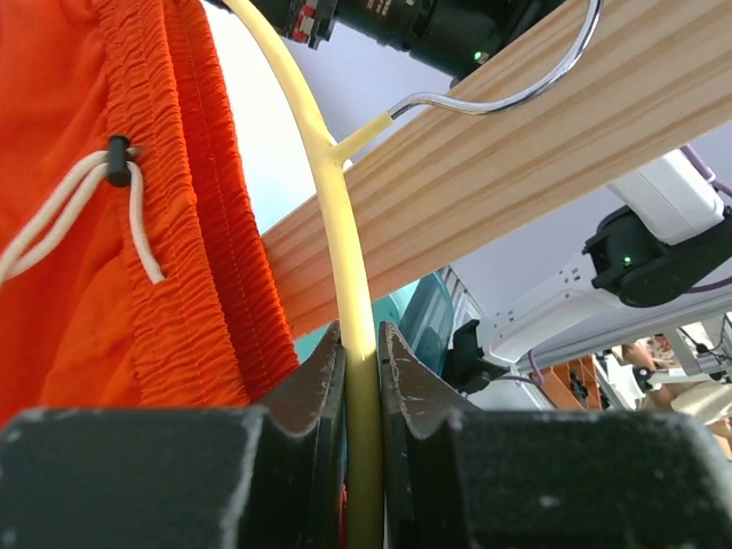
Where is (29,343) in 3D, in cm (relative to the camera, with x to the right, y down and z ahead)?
(-14.5, 2.8, 18.8)

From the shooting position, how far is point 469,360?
2.091 ft

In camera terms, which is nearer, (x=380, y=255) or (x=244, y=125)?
(x=380, y=255)

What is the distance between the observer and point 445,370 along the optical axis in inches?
26.68

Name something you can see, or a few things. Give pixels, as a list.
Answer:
- hanger [344,219]

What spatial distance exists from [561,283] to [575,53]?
1.498 feet

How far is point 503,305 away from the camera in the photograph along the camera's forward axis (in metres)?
0.973

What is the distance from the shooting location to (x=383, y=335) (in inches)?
5.03

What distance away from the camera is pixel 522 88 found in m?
0.129

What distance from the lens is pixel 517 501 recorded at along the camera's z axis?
0.099 ft

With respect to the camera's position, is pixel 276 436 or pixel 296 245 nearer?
pixel 276 436

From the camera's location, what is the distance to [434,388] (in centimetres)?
9.0

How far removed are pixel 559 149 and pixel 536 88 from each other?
0.019m

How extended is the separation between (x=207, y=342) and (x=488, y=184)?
0.351 ft

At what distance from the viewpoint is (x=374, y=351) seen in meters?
0.119

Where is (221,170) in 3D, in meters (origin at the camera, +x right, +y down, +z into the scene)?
(-0.065, -0.047, 0.196)

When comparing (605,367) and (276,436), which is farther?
(605,367)

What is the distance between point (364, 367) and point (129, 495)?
0.085 m
